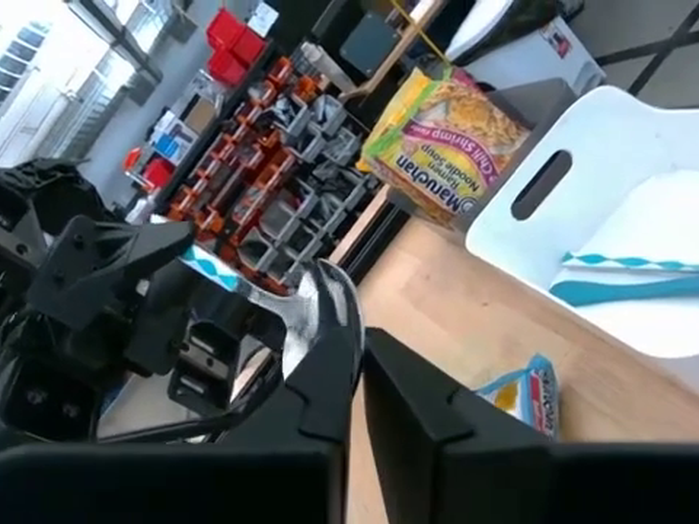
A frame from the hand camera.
<question>Estimate how far from the lens the spot at 350,111 is. Measure in centimetres. Spell it out.</question>
<answer>Two hundred twenty-two centimetres</answer>
<question>Along the viewing direction, how far away is the spot at 597,45 (centimetres)? Spell it out.</question>
<answer>Two hundred thirty-three centimetres</answer>
<question>What is the distance between the camera and the spot at 105,134 (centimetres)? Spell it out.</question>
<answer>Four hundred twenty-eight centimetres</answer>
<question>Checking: how far is the spot at 385,56 from my camera right now (centimetres)? Spell it out.</question>
<answer>Two hundred twelve centimetres</answer>
